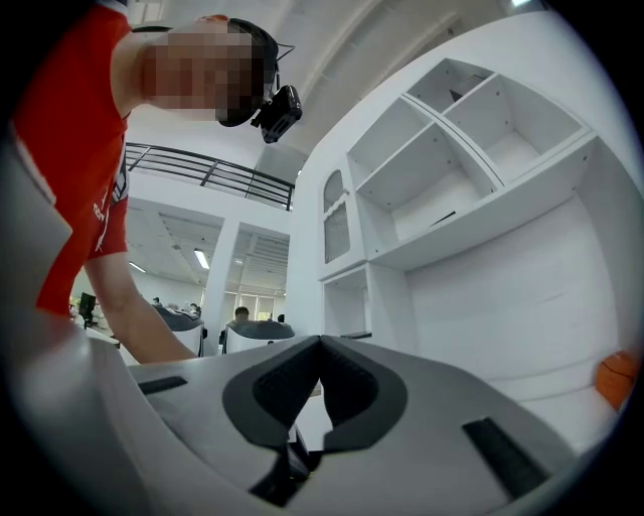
camera to the spot at pixel 271,168 distance pls
=> 10.7 feet
Looking at this photo, what's the depth of the spot at pixel 247,206?
=> 6.4 feet
Who is nearer to the camera, the spot at pixel 250,174 or the spot at pixel 214,203?
=> the spot at pixel 214,203
